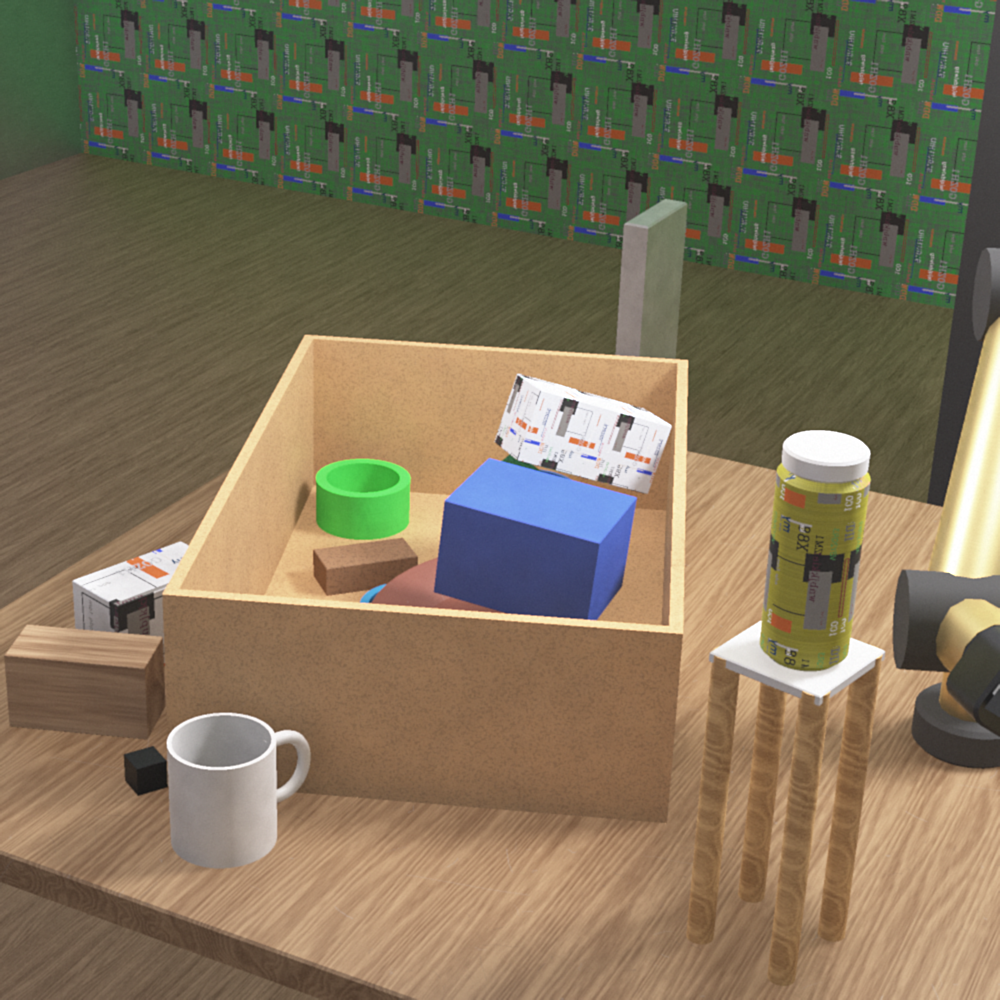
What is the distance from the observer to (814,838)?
5.048 feet

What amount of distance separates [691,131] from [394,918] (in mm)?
3870

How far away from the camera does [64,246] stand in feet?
16.730

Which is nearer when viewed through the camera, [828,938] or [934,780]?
[828,938]

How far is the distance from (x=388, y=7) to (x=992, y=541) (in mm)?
4192

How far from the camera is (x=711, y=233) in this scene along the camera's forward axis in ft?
16.796

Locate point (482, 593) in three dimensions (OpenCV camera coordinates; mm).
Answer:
(-15, 78, 1634)

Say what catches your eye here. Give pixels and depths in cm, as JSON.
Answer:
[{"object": "box", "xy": [582, 434], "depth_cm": 181.6}]

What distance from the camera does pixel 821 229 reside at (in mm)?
4979

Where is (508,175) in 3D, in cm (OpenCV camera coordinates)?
(2.3, -88.2, 532.8)

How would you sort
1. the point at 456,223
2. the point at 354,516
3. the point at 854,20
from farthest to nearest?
the point at 456,223, the point at 854,20, the point at 354,516

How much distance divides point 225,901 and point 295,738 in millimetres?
141

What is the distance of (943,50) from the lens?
4680mm

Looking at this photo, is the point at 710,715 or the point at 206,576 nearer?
the point at 710,715

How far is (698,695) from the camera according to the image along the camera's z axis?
1.736 m

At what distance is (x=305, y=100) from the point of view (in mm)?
5534

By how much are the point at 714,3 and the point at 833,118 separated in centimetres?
41.5

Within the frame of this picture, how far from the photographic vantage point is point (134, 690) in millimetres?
1617
